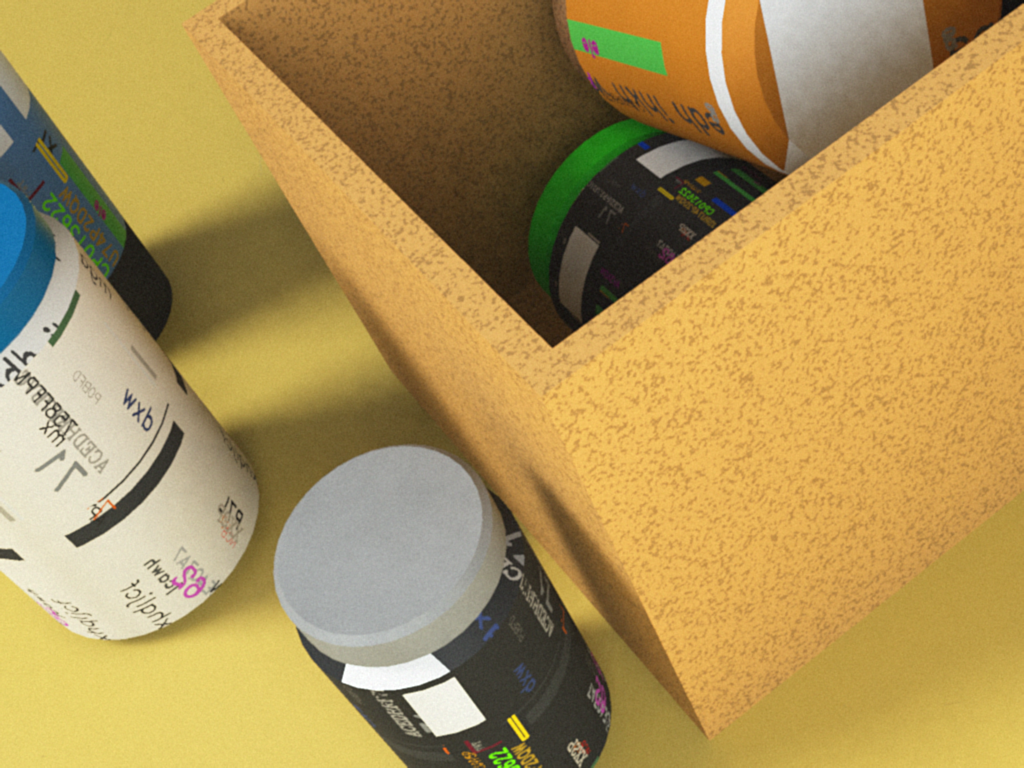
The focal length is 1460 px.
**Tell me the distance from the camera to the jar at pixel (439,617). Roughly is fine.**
About 347 millimeters

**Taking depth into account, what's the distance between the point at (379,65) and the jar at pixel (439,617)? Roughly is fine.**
About 199 millimeters

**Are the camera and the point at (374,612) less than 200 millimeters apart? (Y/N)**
N

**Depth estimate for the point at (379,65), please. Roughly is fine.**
About 466 millimeters

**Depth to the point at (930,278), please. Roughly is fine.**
About 352 millimeters

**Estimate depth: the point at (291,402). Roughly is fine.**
About 564 millimeters

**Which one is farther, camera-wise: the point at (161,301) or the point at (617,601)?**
The point at (161,301)

